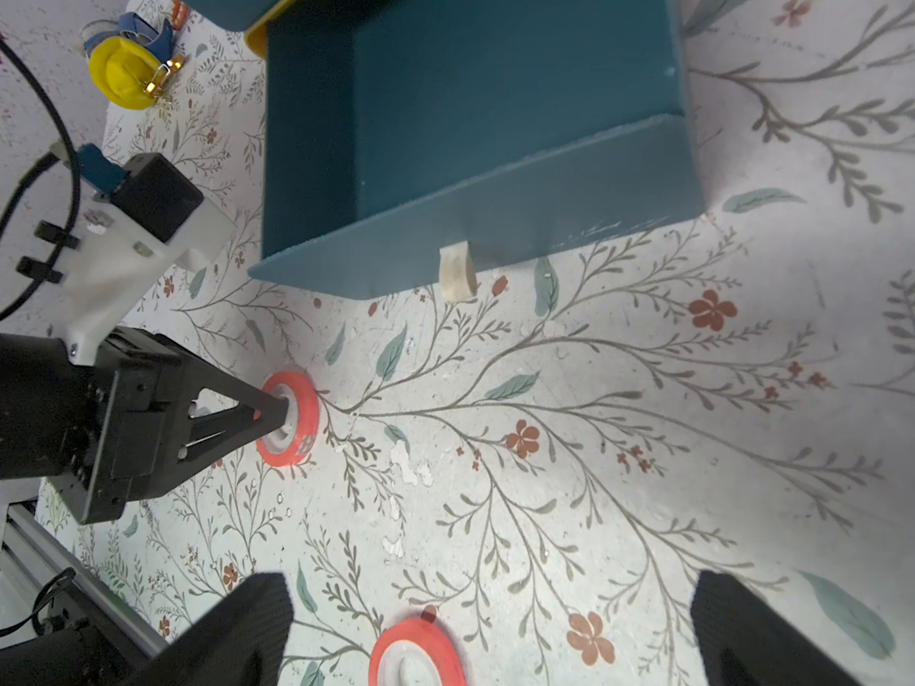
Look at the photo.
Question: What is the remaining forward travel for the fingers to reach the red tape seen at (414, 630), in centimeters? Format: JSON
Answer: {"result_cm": 6.9}

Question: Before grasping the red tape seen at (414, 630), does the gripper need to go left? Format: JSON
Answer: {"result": true}

